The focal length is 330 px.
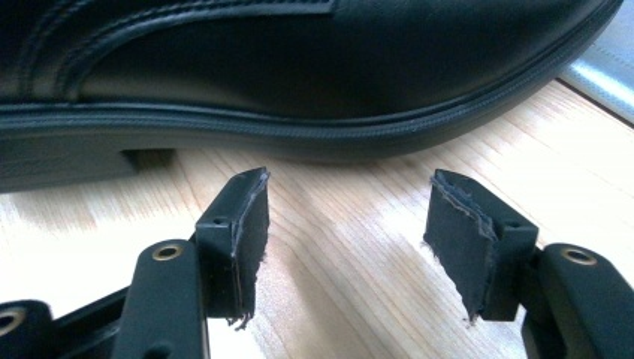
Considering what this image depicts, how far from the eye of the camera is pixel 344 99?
0.105 meters

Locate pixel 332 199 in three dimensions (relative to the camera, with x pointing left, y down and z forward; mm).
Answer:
(-7, 8, 132)

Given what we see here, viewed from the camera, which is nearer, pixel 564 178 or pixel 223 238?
pixel 223 238

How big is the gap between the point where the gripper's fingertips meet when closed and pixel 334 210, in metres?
0.018

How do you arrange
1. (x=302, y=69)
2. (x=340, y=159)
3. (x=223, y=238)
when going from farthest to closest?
(x=340, y=159)
(x=302, y=69)
(x=223, y=238)

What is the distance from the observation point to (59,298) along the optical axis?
0.121 m

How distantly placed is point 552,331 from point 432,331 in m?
0.053

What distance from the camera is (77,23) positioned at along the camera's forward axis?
0.255ft

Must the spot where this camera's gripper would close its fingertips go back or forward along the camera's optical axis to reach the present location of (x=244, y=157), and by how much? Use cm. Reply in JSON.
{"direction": "forward", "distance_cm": 3.0}

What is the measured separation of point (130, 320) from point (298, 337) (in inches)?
2.85

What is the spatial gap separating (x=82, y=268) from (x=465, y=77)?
15.7 cm

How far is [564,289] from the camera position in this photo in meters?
0.056

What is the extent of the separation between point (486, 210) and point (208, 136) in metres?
0.085

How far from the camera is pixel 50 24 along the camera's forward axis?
7.7 centimetres

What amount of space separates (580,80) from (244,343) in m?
0.175

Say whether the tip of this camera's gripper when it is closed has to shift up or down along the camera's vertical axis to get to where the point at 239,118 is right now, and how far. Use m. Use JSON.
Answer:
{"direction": "up", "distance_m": 0.026}

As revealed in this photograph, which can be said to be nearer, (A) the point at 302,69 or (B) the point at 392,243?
(A) the point at 302,69

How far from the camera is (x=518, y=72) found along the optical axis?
11.1 cm

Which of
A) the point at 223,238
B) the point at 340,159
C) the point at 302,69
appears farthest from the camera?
the point at 340,159

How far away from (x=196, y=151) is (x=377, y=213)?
8.4cm

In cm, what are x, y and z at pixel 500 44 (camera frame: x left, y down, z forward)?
(-5.8, -4.3, 10.2)

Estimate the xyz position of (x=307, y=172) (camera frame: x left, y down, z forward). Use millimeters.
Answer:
(4, -3, 138)

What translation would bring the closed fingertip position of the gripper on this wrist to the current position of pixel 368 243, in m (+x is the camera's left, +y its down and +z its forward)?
(-0.011, 0.018, 0.011)

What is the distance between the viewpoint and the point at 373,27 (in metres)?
0.090

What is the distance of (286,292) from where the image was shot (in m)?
0.117

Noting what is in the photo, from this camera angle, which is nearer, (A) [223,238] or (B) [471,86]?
(A) [223,238]

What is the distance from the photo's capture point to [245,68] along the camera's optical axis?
9.2cm
